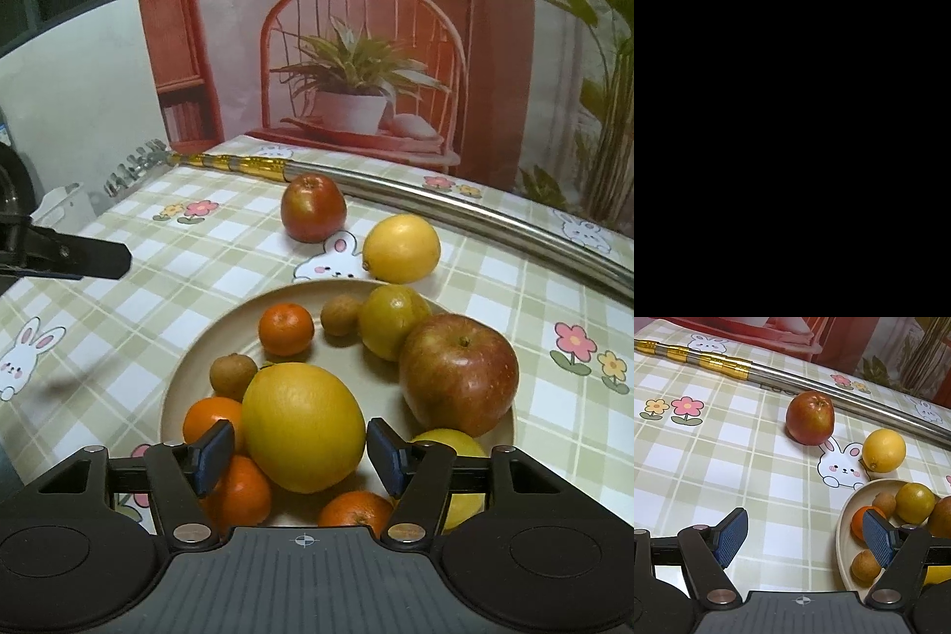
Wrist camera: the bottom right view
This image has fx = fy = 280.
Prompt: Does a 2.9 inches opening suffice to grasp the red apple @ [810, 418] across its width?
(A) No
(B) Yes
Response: (B)

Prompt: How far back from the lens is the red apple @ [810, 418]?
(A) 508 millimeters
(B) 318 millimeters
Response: (B)

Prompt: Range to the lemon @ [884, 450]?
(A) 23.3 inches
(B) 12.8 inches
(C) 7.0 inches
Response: (B)

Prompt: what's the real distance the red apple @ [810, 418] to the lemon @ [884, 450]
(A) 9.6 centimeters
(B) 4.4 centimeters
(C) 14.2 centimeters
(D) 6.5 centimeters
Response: (A)

